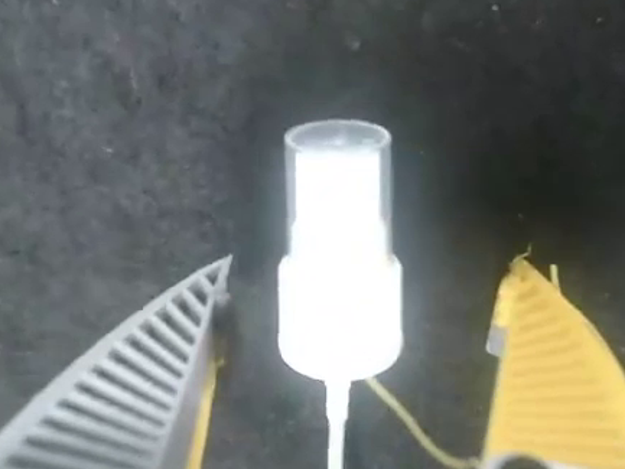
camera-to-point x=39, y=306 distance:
14 cm
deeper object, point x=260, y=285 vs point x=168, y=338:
point x=260, y=285
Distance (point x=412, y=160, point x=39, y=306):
8 cm
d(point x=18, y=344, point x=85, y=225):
3 cm
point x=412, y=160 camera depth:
12 cm
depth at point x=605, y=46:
11 cm
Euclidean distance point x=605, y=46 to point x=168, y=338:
9 cm
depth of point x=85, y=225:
13 cm
